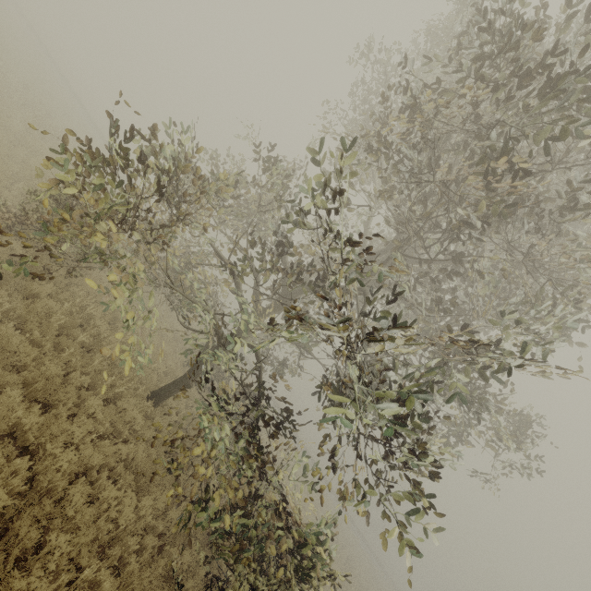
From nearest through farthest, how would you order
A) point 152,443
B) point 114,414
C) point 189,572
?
point 152,443
point 189,572
point 114,414

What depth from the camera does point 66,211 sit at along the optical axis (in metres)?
5.14

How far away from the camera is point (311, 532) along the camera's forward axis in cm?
586

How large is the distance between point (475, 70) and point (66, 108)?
34.1 meters

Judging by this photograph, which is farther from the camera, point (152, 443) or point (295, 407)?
point (295, 407)

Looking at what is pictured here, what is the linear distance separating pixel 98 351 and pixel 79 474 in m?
3.61

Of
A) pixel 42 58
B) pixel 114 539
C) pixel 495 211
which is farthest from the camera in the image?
pixel 42 58

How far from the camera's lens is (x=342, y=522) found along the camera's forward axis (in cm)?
3209

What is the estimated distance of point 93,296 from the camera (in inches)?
417

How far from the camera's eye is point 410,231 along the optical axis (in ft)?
20.7

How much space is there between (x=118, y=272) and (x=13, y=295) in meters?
4.20

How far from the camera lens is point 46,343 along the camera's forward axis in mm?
7141

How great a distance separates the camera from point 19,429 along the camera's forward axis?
5469 millimetres

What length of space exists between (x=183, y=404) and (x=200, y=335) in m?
10.6

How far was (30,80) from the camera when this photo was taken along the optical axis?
20.3m

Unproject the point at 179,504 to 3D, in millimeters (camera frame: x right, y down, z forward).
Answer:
(-2638, 4761, 6727)

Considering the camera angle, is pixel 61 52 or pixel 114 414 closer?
pixel 114 414

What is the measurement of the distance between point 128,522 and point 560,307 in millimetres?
8603

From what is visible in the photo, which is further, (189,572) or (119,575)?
(189,572)

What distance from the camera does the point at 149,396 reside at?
370 inches

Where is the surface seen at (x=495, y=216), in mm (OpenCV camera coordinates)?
(3045, -1202, 4500)
